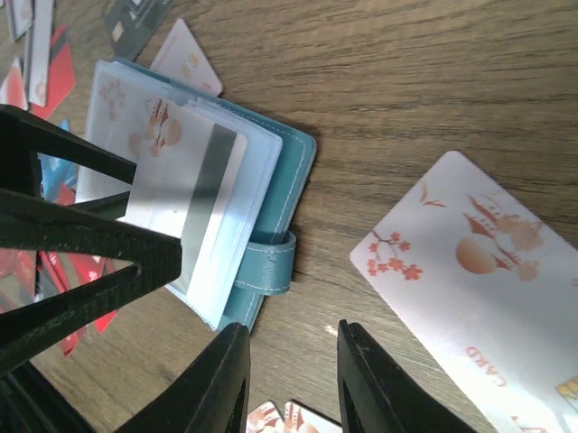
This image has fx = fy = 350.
Checking: how far is the surface at <340, 91> from the surface at <481, 68>? approximately 0.048 m
Work out whether the surface at <440, 169> or the surface at <24, 140> is the more distant one. the surface at <24, 140>
What is the direct line distance between the surface at <258, 253> and the surface at <335, 67>? approximately 0.080 m
